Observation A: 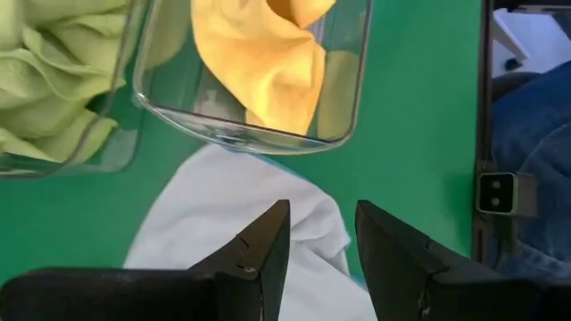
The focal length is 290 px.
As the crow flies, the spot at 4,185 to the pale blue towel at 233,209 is 207 mm.
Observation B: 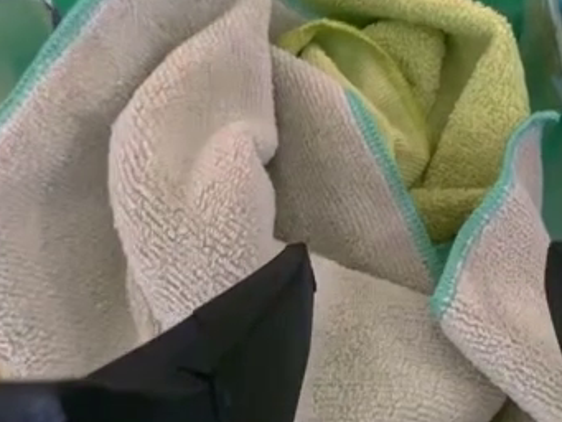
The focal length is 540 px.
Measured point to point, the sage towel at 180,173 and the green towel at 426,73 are 135 mm apart.
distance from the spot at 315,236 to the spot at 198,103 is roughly 63 mm
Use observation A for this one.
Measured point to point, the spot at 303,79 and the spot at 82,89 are 170 mm apart.
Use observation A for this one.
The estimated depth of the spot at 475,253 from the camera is 319 mm.
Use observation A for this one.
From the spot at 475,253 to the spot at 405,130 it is 158 mm.
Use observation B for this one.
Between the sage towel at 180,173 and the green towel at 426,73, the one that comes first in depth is the sage towel.
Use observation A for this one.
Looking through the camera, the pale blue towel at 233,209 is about 260 mm away.
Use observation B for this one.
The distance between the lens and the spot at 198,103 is 173 mm.
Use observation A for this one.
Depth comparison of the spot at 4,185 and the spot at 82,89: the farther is the spot at 4,185.
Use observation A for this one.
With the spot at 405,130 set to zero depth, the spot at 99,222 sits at -59 mm.
